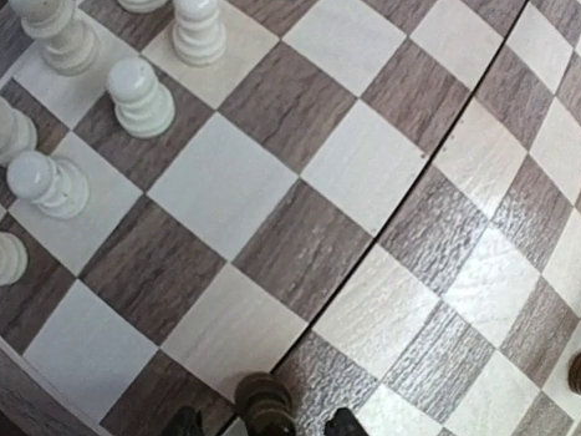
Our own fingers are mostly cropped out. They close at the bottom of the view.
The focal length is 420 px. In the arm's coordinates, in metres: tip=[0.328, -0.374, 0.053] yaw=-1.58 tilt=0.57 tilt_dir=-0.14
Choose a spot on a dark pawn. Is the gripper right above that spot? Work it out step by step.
Dark pawn: pixel (264, 402)
Spot straight below the gripper: (264, 427)
Gap right in the picture ~ 0.000 m
Gap up in the picture ~ 0.007 m
Picture right, in the arm's axes = (cos(yaw), sin(yaw)) = (cos(-1.58), sin(-1.58)) = (-0.009, -1.000)
Picture up, in the arm's axes = (-sin(yaw), cos(yaw)) = (1.000, -0.009)
Move = gap right * picture right + gap up * picture up = 0.000 * (-0.009, -1.000) + 0.007 * (1.000, -0.009) = (0.007, 0.000) m
Target = tip + move = (0.328, -0.374) + (0.007, 0.000) = (0.335, -0.374) m
Distance to move = sqrt(0.007**2 + 0.000**2) = 0.007 m
Lined up (within 0.02 m)? 0.007 < 0.02, so yes
